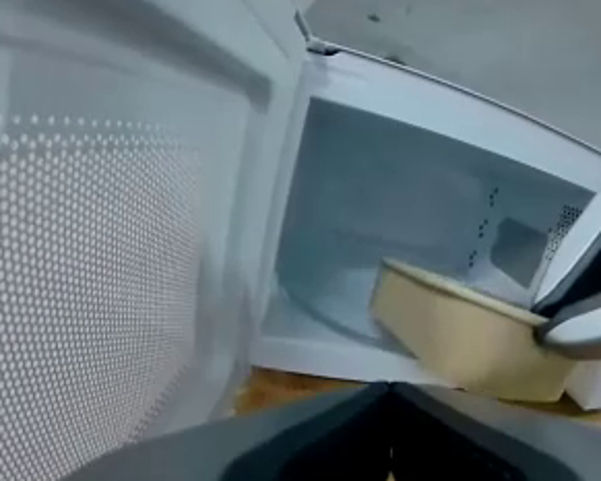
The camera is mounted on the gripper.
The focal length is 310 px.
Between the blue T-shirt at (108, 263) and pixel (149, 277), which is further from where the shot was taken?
This image doesn't seem to have a blue T-shirt in it.
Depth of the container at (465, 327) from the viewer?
12.4 cm
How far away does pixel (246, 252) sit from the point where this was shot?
17.4 cm
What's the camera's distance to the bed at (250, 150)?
I can't tell, because I don't see any bed.
